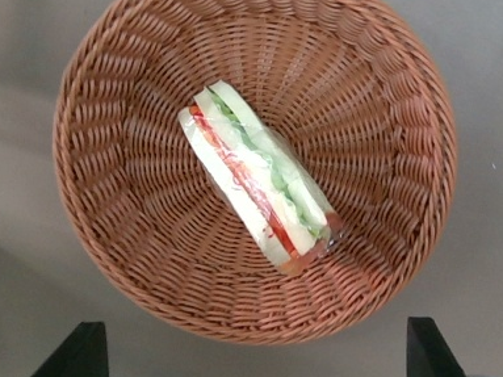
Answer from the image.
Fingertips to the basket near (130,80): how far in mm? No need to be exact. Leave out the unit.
280
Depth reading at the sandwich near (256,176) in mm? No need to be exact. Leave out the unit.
335
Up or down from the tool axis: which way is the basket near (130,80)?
up
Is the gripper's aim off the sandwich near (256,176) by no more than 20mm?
Yes
